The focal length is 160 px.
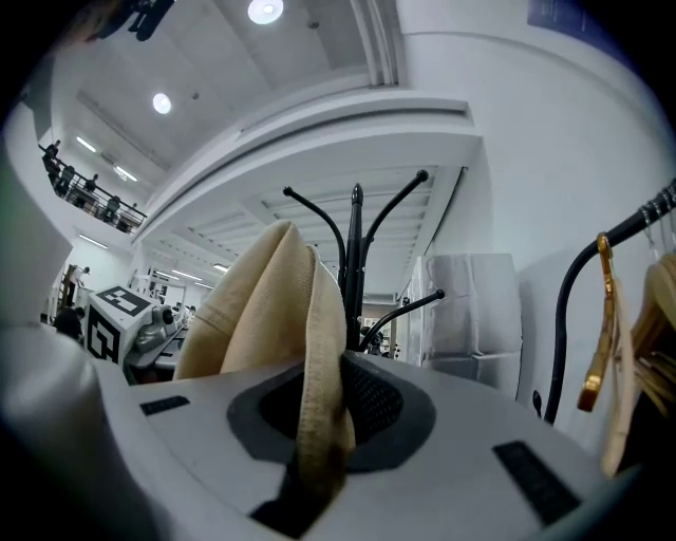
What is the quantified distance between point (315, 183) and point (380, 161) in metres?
0.746

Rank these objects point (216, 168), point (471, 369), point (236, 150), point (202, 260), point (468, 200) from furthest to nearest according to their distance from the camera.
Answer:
1. point (202, 260)
2. point (216, 168)
3. point (236, 150)
4. point (468, 200)
5. point (471, 369)

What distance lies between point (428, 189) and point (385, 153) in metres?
0.758

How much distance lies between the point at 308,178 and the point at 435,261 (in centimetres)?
99.1

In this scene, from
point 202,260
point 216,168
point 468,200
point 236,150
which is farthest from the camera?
point 202,260

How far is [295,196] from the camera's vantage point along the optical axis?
0.323 metres

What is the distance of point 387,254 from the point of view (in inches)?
107.00

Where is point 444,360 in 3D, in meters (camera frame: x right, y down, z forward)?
(0.323, 0.272, 0.397)

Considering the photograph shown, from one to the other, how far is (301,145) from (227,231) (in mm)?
2304

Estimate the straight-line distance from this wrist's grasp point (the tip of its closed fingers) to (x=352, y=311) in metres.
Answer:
0.179

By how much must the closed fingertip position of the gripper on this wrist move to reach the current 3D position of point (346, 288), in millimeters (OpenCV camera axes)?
(24, -20, 190)

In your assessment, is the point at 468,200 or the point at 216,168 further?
the point at 216,168

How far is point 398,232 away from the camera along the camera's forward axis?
2061 millimetres

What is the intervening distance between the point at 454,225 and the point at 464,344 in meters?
1.109

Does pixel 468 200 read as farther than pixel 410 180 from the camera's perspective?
No

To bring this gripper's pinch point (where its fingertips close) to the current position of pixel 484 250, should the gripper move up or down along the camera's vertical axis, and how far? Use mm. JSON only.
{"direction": "up", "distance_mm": 171}

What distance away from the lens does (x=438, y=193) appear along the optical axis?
1.148 m

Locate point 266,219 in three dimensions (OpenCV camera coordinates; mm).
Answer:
(-850, -625, 1757)

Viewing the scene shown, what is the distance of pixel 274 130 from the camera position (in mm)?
892

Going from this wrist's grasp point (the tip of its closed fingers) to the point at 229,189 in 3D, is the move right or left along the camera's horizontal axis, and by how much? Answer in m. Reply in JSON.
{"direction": "left", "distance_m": 0.922}

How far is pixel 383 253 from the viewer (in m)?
2.683

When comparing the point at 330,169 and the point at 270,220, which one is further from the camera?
the point at 270,220

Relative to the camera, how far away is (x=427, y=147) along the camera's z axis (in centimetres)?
69.8

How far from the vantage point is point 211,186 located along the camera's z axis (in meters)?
1.127

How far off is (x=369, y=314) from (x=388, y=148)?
5090 millimetres

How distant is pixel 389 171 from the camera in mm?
1186

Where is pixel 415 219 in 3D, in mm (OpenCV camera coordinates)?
(919, -622, 1734)
